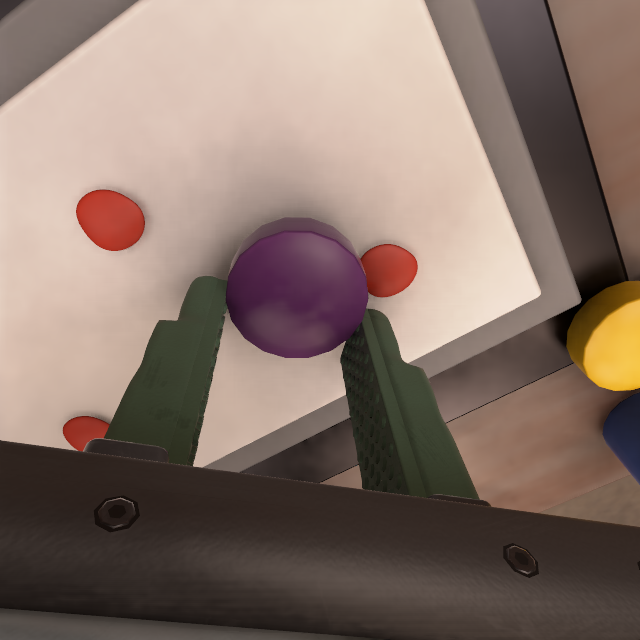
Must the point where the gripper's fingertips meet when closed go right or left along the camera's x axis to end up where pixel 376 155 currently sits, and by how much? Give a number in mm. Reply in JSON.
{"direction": "right", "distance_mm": 26}

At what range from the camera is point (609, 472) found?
233mm

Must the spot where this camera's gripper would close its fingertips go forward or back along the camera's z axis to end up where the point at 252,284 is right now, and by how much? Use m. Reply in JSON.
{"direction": "back", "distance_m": 0.022}

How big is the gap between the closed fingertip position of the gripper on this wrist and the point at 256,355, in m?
0.021

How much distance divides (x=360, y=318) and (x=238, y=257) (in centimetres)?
3.8

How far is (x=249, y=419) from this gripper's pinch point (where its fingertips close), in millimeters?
47

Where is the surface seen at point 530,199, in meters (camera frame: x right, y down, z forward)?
(0.065, -0.037, 0.152)

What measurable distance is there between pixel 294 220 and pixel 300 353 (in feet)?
0.125

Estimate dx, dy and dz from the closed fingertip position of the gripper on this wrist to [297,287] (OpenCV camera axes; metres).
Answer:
(0.004, -0.009, -0.021)

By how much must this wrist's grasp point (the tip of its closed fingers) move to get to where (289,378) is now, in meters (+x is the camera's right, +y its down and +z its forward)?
(-0.001, 0.020, 0.019)

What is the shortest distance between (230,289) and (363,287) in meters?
0.036

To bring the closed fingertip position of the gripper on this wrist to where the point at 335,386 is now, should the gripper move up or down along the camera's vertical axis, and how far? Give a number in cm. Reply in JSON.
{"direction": "down", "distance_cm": 2.3}

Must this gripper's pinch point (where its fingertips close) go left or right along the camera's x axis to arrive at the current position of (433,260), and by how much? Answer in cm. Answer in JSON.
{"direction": "right", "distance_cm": 4.5}

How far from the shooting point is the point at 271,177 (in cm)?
13.7

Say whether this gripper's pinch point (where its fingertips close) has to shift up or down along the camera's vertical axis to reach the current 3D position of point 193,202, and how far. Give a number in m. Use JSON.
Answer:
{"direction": "up", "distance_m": 0.034}

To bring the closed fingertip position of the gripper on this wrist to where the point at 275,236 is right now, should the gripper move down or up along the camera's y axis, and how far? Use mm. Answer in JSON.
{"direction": "up", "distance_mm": 22}

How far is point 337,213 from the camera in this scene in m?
0.144

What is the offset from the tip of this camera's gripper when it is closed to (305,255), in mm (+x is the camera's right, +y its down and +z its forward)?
(6, -17, -25)

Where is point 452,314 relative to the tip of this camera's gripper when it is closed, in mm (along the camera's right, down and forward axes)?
(54, -2, 11)

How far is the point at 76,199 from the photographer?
13.7 centimetres
